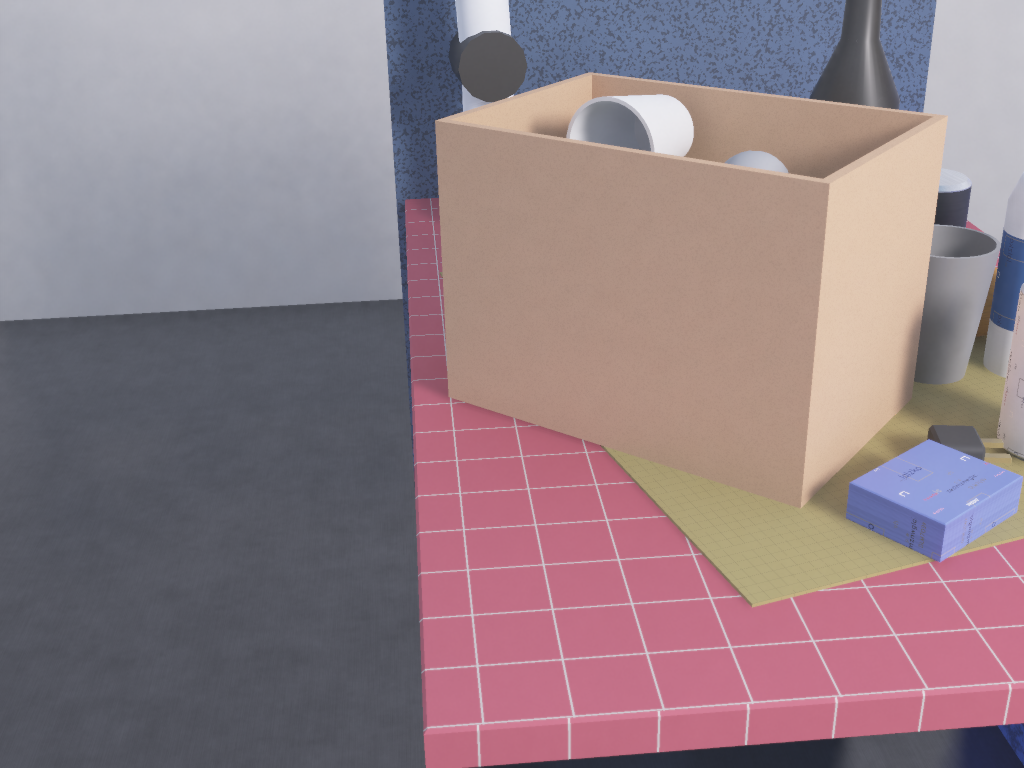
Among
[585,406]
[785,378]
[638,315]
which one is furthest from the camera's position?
[585,406]

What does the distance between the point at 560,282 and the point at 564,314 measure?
0.078 feet

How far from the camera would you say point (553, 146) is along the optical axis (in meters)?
0.832

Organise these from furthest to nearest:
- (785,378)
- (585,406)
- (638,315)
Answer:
(585,406) > (638,315) > (785,378)

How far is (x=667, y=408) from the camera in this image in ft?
2.799

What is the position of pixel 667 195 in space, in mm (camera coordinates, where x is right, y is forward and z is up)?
(99, 792, 121)

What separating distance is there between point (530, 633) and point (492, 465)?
19.9 centimetres

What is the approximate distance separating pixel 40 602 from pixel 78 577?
3.35 inches

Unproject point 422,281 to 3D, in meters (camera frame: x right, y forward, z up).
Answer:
(-0.089, 1.225, 0.101)

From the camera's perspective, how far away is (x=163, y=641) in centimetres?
201.8

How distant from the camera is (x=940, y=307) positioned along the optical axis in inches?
37.27

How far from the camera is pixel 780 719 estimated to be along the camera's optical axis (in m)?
0.649

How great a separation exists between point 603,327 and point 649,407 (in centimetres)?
6.4

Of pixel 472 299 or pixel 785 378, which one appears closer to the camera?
pixel 785 378

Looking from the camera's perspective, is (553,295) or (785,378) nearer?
(785,378)

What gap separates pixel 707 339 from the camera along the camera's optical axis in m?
0.813

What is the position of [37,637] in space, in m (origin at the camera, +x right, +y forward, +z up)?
(-0.780, 2.035, -0.417)

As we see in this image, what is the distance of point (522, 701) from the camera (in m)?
0.651

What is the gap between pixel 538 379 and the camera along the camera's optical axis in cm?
91.6

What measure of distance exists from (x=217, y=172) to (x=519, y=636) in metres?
2.692

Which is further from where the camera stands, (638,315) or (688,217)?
(638,315)

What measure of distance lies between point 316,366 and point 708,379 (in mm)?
2250

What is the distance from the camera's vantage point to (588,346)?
2.874 feet
